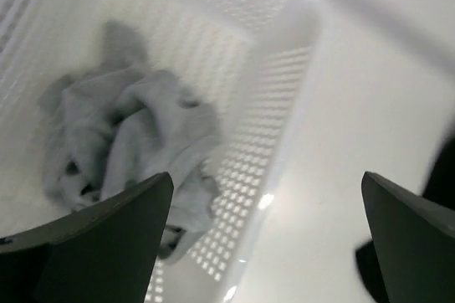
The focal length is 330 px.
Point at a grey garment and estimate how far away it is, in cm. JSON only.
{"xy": [132, 124], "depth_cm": 27.0}
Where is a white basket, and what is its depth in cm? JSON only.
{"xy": [223, 17], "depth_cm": 39.1}
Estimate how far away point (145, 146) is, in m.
0.270
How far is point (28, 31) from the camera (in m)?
0.295
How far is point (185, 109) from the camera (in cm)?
32.8
